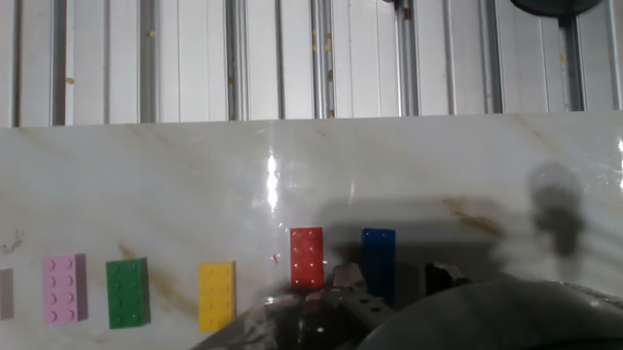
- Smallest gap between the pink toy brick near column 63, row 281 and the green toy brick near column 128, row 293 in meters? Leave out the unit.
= 0.012
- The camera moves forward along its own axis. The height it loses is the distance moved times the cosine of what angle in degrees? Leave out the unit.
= 7
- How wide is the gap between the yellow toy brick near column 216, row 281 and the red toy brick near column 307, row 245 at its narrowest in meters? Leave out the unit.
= 0.027
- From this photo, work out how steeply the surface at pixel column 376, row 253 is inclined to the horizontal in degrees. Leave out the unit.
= 7
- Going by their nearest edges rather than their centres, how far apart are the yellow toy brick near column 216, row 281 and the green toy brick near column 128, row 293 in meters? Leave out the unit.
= 0.025
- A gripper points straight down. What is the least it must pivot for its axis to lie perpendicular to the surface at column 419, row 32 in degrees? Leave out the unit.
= 0
